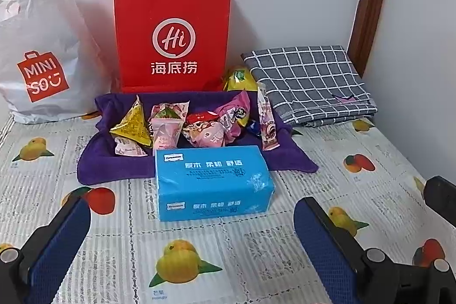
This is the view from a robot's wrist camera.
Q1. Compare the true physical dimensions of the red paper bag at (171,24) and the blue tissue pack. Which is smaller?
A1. The blue tissue pack.

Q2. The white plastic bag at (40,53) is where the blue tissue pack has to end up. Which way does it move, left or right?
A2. Left.

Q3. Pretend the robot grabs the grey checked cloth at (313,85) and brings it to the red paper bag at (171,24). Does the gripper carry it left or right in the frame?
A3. Left.

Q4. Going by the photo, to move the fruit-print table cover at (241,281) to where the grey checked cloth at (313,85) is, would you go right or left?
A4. Right.

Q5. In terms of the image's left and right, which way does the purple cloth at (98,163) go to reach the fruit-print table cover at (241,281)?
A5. Right.

